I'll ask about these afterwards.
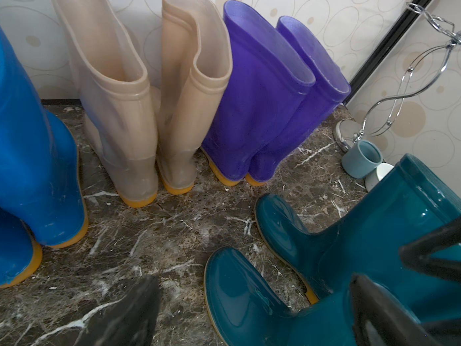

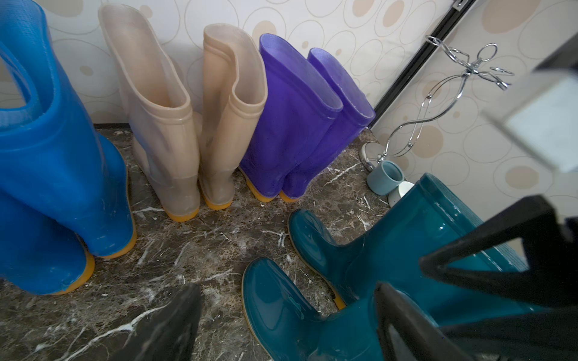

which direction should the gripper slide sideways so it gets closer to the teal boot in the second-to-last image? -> right
